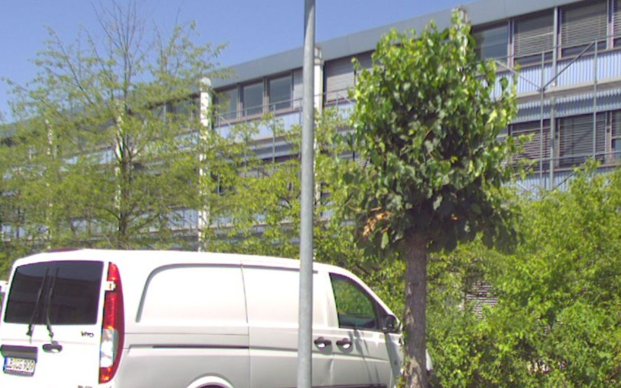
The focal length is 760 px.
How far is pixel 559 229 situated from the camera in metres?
10.2

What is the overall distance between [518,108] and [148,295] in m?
3.40

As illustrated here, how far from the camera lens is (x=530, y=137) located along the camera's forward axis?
6.58 meters

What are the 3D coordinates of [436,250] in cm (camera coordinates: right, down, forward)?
(119, 51, 699)

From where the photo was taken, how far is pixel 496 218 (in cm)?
730

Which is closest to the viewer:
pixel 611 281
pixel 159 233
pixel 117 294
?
pixel 117 294

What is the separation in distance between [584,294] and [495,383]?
8.45 feet

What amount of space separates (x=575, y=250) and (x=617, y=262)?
1.60 metres

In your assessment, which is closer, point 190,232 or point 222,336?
point 222,336

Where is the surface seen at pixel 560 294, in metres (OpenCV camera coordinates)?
(3.45, 1.34, 10.16)

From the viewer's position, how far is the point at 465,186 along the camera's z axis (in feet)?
21.1

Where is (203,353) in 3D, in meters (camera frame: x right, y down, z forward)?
(-0.88, 1.28, 6.20)

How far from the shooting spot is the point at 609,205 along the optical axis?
390 inches

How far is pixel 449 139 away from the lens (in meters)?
6.78

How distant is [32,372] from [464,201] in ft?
12.7

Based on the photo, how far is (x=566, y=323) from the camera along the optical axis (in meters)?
10.4

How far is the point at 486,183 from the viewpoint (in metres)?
6.82

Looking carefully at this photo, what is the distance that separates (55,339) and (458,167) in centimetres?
349

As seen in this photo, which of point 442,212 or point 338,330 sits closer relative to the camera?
point 442,212

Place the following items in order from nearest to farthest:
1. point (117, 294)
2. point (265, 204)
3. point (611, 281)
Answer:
1. point (117, 294)
2. point (611, 281)
3. point (265, 204)

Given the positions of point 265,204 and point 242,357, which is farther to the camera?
point 265,204

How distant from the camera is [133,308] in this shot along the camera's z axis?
582 centimetres

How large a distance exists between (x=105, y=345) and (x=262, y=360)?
1.62 m
